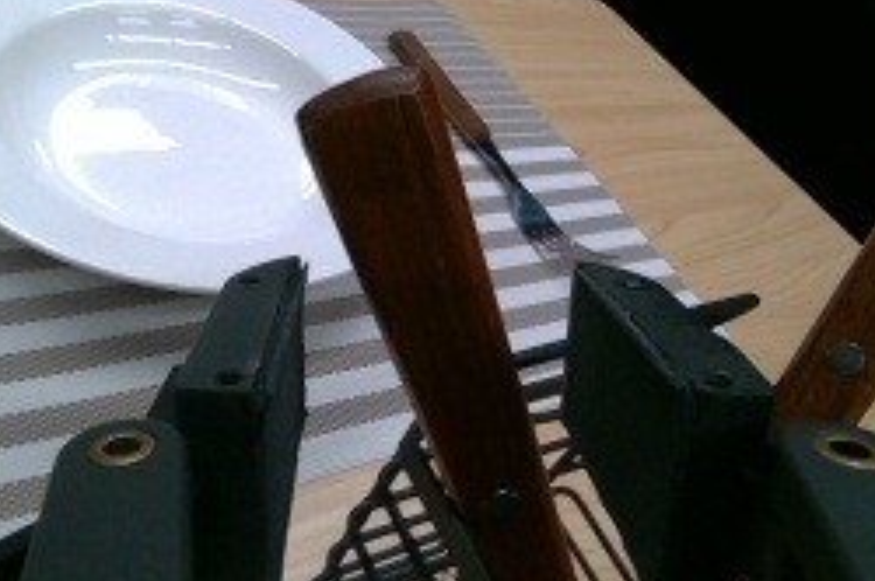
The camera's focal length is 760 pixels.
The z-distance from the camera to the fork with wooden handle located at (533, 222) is 38.2 cm.
